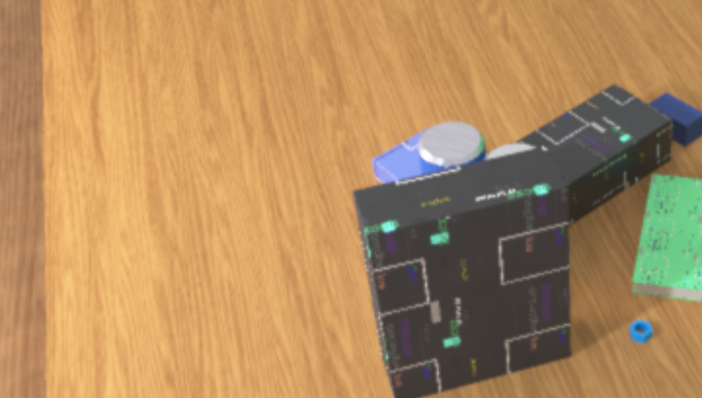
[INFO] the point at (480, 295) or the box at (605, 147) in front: the point at (480, 295)
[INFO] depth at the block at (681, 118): 1326 mm
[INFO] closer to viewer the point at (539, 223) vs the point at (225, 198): the point at (539, 223)
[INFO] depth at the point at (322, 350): 1189 mm
